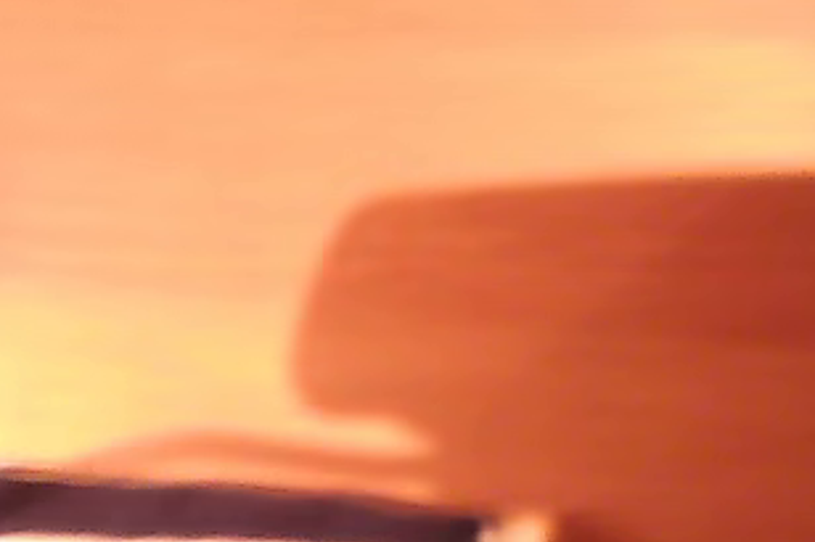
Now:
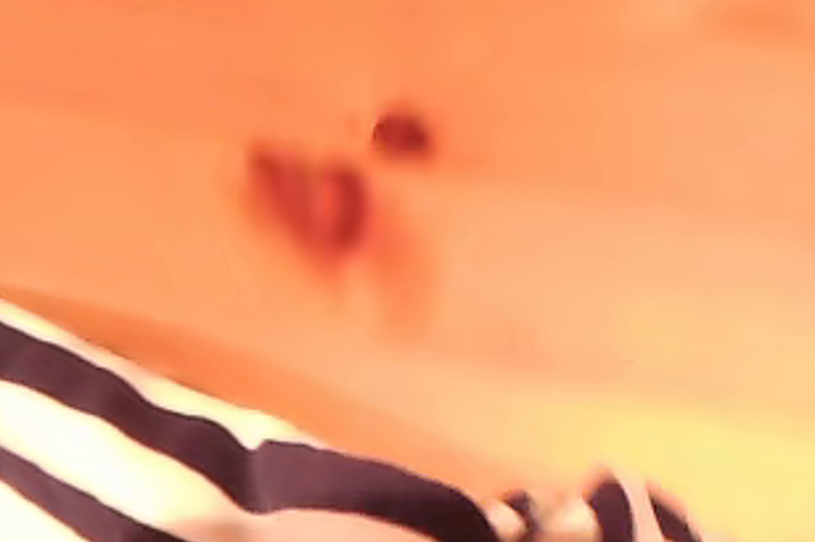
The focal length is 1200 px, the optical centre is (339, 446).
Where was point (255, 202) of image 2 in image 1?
out of view
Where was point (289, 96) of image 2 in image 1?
out of view
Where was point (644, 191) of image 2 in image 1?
[251, 237]
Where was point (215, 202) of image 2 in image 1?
out of view
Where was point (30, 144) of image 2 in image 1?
out of view
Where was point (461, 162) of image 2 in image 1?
out of view
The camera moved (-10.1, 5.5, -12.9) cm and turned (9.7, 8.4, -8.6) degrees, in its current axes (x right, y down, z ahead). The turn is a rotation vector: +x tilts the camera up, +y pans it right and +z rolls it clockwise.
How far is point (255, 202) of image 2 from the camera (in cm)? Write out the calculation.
In image 1: out of view, so can't triangulate
Estimated depth ~ 29.9 cm
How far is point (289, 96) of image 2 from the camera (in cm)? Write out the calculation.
In image 1: out of view, so can't triangulate
Estimated depth ~ 30.5 cm
